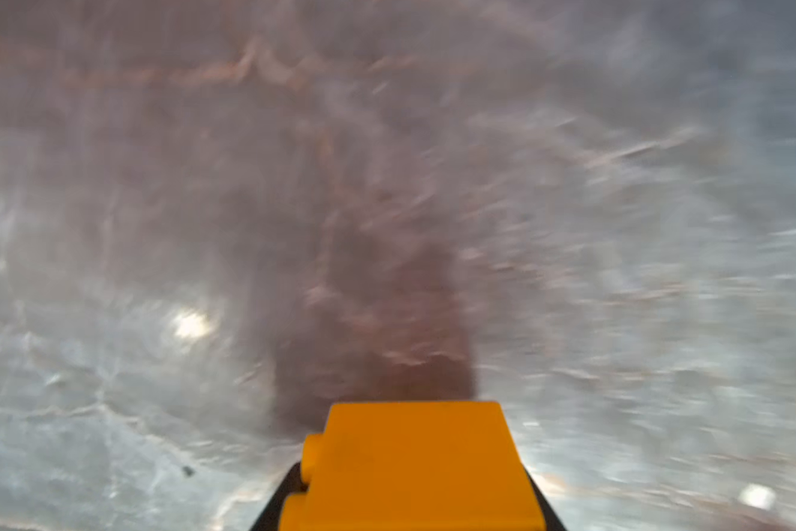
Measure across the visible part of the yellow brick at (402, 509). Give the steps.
True span ≈ 4.4 cm
Edge pixels: (283, 509), (539, 509)
Apparent span = 539 - 283 = 256 px
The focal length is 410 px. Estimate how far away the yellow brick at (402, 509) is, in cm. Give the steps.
Depth = focal length × true span / apparent span = 410 × 4.4 / 256 = 7.0 cm
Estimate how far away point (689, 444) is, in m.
0.119
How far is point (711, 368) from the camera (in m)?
0.115
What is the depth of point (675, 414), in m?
0.117
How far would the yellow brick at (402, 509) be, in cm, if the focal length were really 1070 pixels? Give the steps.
Depth = focal length × true span / apparent span = 1070 × 4.4 / 256 = 18.4 cm
